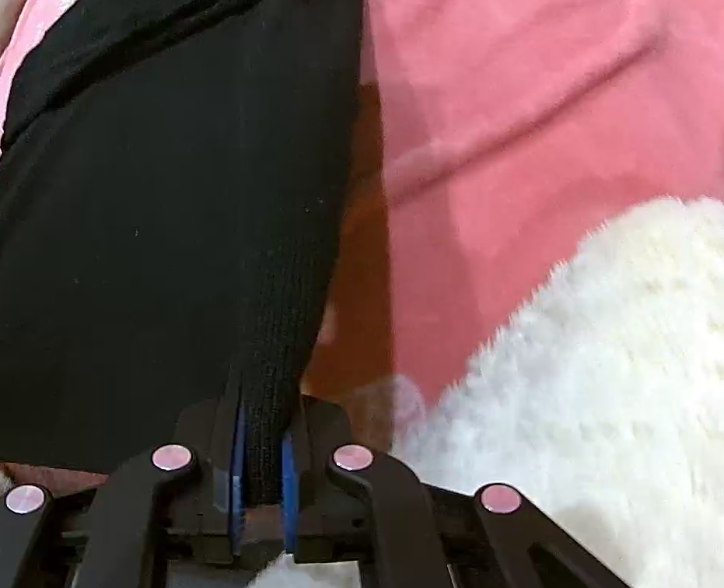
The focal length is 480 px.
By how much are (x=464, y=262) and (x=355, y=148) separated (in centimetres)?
9.2

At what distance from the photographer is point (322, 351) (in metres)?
0.26

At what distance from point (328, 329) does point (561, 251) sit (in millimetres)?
129

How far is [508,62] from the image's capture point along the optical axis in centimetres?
25.7

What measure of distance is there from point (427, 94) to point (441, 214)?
75 millimetres

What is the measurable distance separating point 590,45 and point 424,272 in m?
0.18

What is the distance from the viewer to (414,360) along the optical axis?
0.24 metres

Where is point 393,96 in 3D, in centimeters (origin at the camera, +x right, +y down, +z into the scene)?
(2.2, -11.6, 26.9)

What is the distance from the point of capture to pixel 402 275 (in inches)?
9.85

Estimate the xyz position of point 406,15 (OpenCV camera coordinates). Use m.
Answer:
(0.037, -0.182, 0.281)

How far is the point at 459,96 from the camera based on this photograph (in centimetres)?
25.8

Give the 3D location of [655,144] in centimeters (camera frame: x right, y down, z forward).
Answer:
(18.1, -8.1, 23.9)

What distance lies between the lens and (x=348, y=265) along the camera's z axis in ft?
0.85

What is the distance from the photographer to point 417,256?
0.25 metres

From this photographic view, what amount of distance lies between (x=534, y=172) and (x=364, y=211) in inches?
3.80

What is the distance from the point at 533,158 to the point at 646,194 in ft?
0.23

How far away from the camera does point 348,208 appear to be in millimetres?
263

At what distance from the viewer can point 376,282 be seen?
254 millimetres
